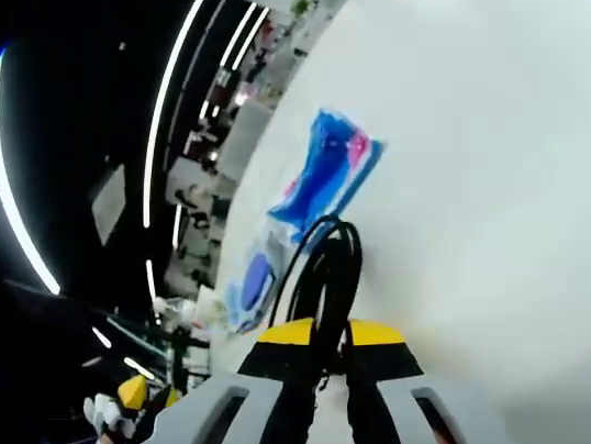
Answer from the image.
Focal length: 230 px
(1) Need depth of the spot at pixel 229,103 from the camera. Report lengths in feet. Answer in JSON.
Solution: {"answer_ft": 10.0}
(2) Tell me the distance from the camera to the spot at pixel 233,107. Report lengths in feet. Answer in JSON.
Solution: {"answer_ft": 10.1}
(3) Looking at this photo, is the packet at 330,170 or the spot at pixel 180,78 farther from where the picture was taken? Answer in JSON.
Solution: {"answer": "spot at pixel 180,78"}
